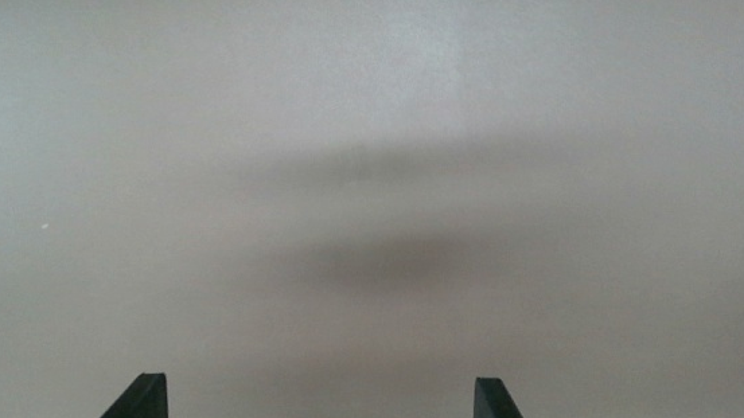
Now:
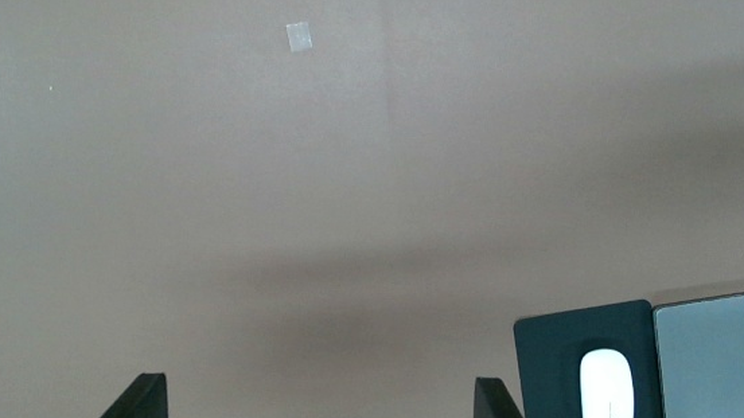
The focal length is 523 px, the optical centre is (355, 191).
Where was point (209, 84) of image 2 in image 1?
[238, 225]
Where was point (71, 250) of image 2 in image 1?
[79, 415]
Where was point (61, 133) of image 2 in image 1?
[58, 281]
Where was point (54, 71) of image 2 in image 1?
[46, 207]
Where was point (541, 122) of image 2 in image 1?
[683, 281]
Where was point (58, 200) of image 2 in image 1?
[60, 359]
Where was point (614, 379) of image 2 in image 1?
out of view
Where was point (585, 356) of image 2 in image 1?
out of view
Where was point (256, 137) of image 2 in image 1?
[299, 293]
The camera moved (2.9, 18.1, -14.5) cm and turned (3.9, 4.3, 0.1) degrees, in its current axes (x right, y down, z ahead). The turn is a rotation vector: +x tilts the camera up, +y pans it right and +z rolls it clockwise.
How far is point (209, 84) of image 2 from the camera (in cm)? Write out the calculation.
In image 1: (238, 225)
Lens distortion: small
Without the rotation = (238, 225) rotated by (-3.9, -4.3, -0.1) degrees = (195, 262)
Disparity in y = 262 - 84 = 178 px
Pixels from centre = 262 - 191 = 71 px
Depth = (focal length · move down - pixels from centre · move ahead) / disparity = (523 · 18.1 - 71 · (-14.5)) / 178 = (9466.3 - (-1029.5)) / 178 = 10495.8 / 178 = 59.0 cm
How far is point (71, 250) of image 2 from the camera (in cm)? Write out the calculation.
In image 1: (79, 415)
Lens distortion: small
Without the rotation = (79, 415) rotated by (-3.9, -4.3, -0.1) degrees = (17, 470)
Disparity in y = 470 - 250 = 220 px
Pixels from centre = 470 - 191 = 279 px
Depth = (focal length · move down - pixels from centre · move ahead) / disparity = (523 · 18.1 - 279 · (-14.5)) / 220 = (9466.3 - (-4045.5)) / 220 = 13511.8 / 220 = 61.4 cm
